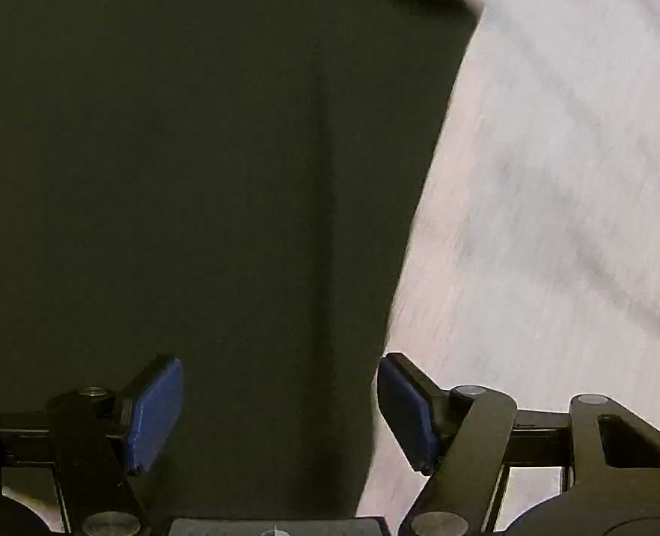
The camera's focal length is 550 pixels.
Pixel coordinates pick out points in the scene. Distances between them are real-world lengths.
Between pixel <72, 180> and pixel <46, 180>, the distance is 0.5 inches.
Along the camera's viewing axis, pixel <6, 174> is 9.1 inches out.
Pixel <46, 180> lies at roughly 9.3 inches from the camera.
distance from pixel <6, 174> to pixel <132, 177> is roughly 2.5 inches
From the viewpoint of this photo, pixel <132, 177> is 9.8 inches away.
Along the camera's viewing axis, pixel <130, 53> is 10.6 inches out.
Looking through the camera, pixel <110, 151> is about 9.8 inches away.
